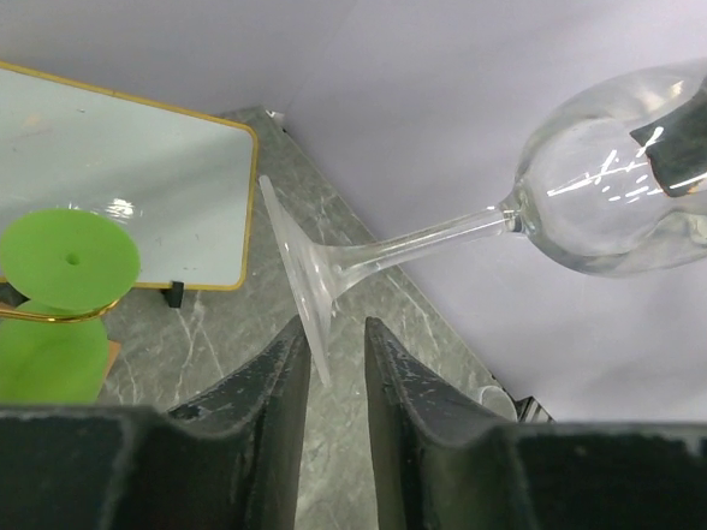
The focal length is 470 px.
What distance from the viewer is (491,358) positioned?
0.884 m

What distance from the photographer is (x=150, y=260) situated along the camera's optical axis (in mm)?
535

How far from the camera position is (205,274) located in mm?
576

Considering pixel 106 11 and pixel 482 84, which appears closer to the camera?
pixel 106 11

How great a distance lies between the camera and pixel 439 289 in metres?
0.885

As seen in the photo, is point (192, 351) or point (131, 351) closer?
point (131, 351)

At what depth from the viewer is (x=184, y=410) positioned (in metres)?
0.077

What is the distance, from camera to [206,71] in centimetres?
67.6

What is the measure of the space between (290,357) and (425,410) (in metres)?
0.045

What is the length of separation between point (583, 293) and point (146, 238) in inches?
25.18

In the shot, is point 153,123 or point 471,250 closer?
point 153,123

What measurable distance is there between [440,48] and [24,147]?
0.567 m

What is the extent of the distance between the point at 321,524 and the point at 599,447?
571 millimetres

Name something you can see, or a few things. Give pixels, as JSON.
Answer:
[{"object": "stem", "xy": [427, 239]}]

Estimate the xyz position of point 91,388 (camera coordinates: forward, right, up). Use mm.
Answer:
(359, -204, -97)

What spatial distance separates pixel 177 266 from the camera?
0.555 m

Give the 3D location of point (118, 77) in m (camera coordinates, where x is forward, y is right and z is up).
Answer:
(0.567, -0.289, 0.231)

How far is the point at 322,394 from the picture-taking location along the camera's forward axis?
0.622 metres
